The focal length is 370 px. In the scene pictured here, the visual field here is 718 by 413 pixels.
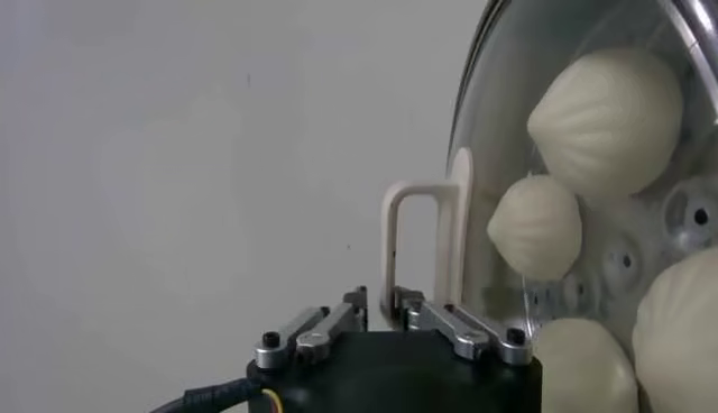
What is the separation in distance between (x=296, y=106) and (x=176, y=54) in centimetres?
17.4

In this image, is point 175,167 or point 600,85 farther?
point 175,167

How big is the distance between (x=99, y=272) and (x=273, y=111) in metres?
0.36

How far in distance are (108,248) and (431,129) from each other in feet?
1.62

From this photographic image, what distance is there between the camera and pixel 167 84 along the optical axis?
0.49m

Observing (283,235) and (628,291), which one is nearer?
(628,291)

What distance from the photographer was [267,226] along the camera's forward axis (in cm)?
51.5

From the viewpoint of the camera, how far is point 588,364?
0.637ft

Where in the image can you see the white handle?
[392, 242]

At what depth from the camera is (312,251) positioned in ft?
1.70

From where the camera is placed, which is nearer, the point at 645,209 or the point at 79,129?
the point at 645,209

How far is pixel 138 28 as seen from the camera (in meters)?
0.48

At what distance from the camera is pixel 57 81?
500 mm

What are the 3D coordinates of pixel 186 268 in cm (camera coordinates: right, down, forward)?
(-25.6, 8.6, 53.5)

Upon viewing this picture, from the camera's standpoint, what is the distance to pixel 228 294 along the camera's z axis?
53.8cm

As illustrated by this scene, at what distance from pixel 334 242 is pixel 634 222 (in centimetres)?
35.7

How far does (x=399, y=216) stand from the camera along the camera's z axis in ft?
1.65

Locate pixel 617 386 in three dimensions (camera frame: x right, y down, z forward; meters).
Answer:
(0.128, 0.089, 0.183)
